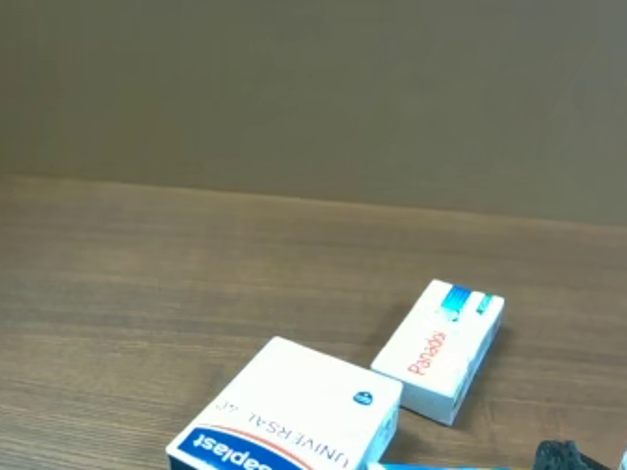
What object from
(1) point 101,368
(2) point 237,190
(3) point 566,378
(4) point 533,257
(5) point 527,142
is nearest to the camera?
(1) point 101,368

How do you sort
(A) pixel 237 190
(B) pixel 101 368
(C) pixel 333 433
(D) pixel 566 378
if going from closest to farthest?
(C) pixel 333 433, (B) pixel 101 368, (D) pixel 566 378, (A) pixel 237 190

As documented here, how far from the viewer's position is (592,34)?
538 millimetres

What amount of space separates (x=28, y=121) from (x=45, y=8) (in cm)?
11.9

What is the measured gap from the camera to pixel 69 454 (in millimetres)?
305

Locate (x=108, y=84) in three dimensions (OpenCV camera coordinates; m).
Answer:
(-0.203, -0.150, 0.585)

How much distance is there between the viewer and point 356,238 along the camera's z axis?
55.8 cm

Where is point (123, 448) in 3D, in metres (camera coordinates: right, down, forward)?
(-0.103, 0.116, 0.313)

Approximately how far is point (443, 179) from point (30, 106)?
425mm

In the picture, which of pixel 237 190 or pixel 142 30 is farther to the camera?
pixel 237 190

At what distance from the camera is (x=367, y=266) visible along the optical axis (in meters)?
0.514

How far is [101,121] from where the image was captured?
60.3 centimetres

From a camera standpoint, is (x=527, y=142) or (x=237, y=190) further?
(x=237, y=190)

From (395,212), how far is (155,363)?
313mm

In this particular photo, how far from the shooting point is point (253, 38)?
1.823 ft

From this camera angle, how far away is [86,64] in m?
0.576

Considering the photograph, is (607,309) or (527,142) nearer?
(607,309)

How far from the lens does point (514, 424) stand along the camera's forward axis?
0.360m

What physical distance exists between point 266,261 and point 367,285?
0.283 feet

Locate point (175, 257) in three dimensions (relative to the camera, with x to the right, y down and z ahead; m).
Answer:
(-0.117, 0.019, 0.503)

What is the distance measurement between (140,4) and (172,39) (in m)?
0.042

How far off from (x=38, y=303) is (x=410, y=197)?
0.365 m

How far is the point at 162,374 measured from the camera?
371 mm
